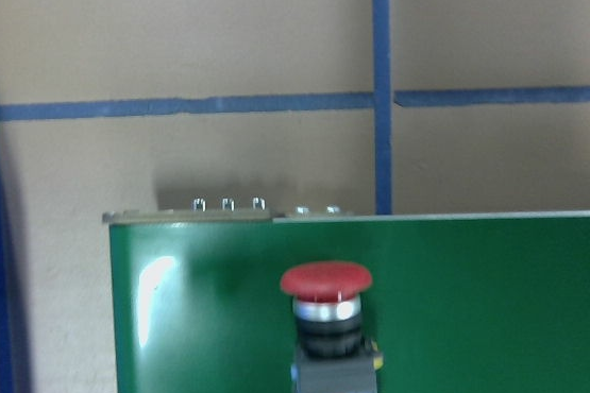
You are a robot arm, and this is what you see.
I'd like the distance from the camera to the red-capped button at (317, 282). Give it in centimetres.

Approximately 22.9 cm

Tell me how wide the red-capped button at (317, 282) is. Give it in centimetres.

Approximately 1.9 cm

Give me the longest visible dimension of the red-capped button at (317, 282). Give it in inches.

Approximately 1.7 in

